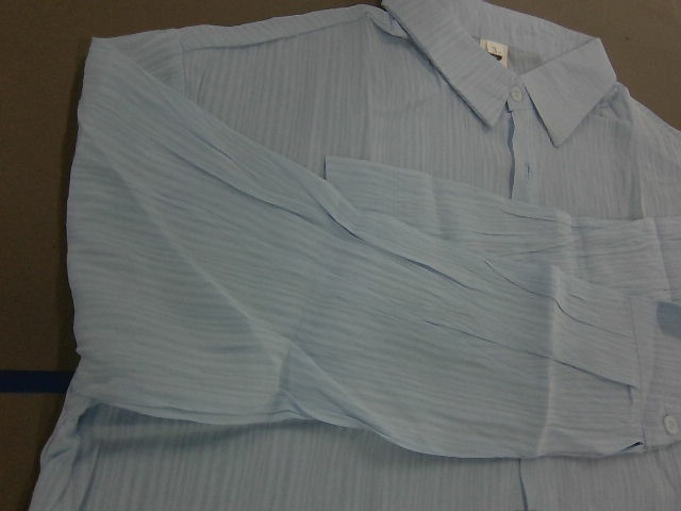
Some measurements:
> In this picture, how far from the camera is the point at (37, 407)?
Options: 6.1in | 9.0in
9.0in
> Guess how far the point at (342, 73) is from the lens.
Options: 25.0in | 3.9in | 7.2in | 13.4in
13.4in
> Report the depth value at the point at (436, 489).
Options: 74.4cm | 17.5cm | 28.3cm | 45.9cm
28.3cm
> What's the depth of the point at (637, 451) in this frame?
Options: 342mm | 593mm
342mm
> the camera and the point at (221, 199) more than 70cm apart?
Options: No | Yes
No
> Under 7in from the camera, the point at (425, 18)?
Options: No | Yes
No
